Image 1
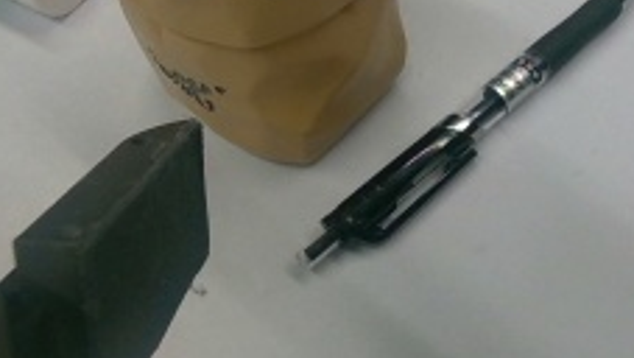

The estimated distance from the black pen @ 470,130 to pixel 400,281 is 48 mm.
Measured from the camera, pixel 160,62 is 165 mm away.
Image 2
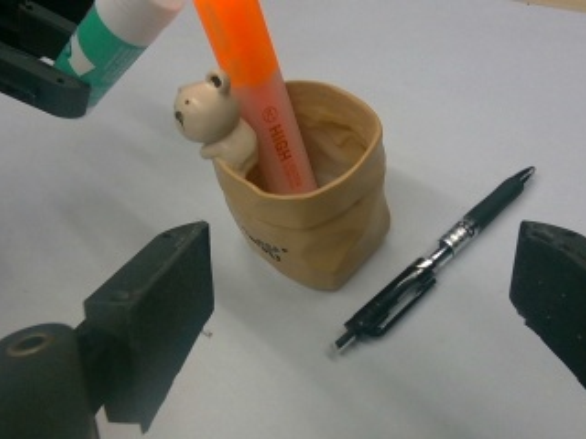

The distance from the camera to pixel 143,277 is 73 mm.
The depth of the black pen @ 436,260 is 191 mm.
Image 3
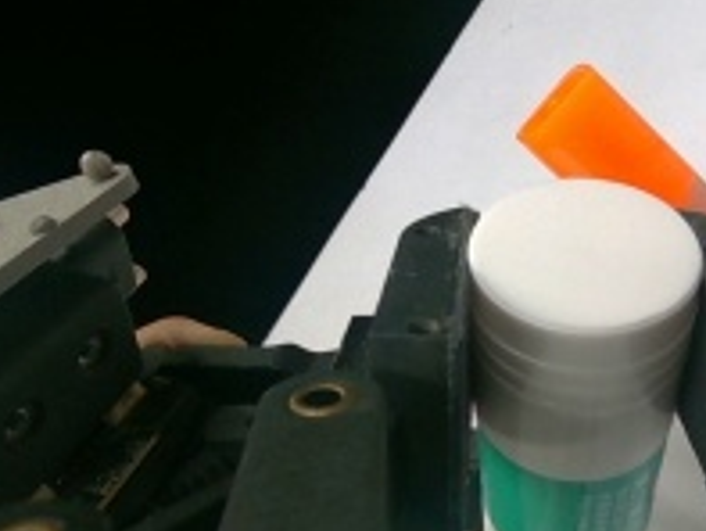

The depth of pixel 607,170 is 172 mm.
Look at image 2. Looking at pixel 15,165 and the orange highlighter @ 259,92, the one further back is pixel 15,165.
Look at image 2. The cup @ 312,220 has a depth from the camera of 155 mm.
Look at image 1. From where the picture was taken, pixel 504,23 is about 202 mm away.
